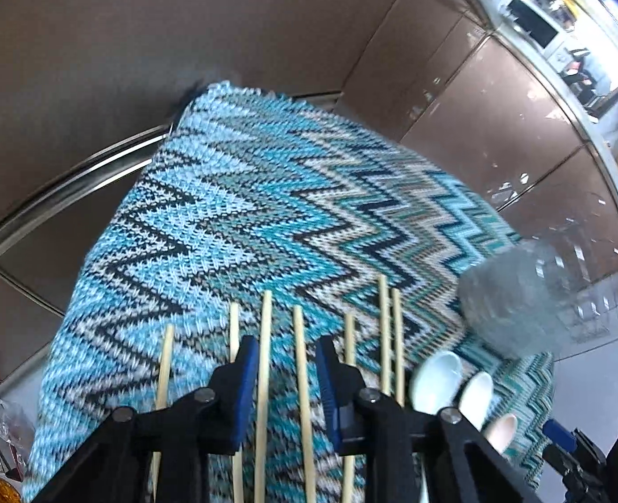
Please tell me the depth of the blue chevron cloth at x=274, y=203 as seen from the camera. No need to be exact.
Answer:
Approx. 20 centimeters
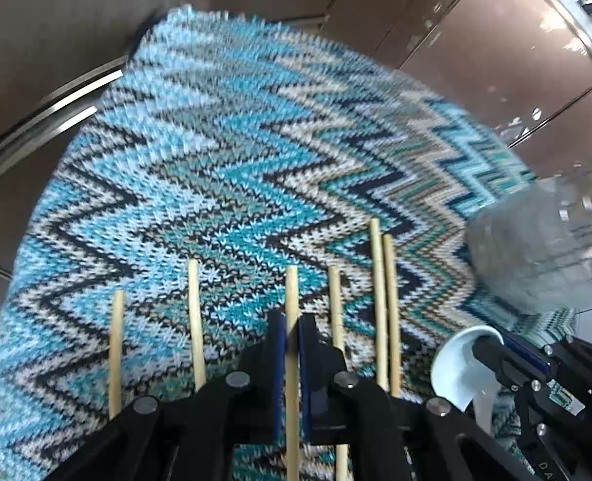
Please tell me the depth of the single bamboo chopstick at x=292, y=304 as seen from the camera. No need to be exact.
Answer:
Approx. 14 centimeters
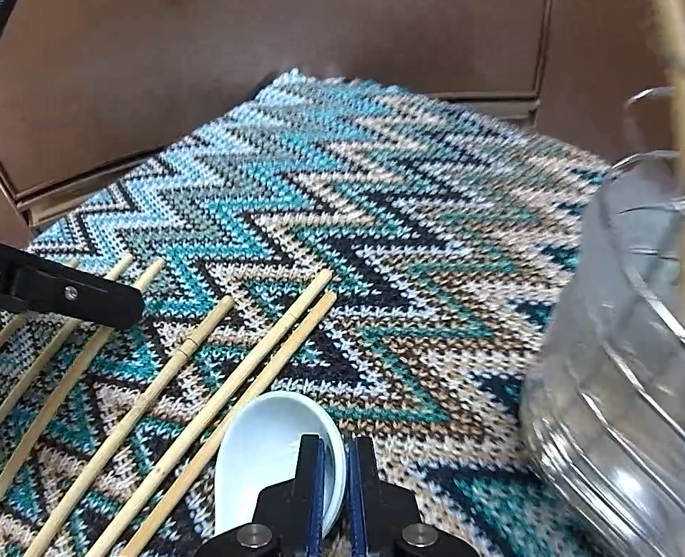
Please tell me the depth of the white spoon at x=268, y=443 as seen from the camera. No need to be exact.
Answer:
Approx. 13 centimeters
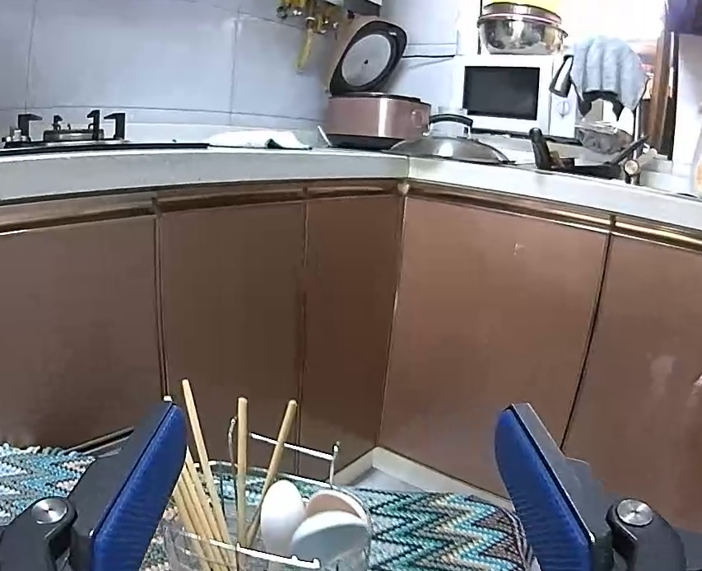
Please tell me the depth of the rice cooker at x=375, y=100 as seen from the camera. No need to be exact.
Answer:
Approx. 141 centimeters
